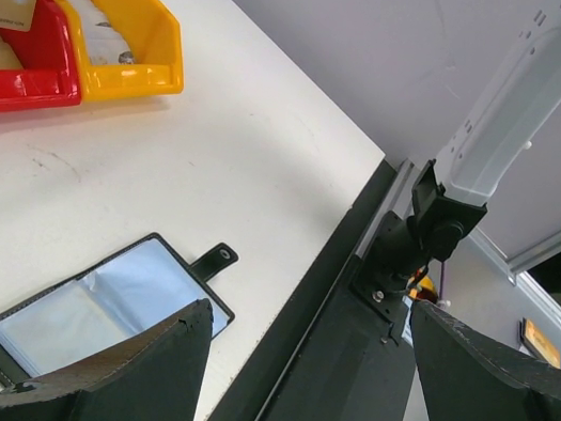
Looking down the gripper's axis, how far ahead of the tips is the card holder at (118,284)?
10.2 centimeters

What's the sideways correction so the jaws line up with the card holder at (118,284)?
14.6 centimeters left

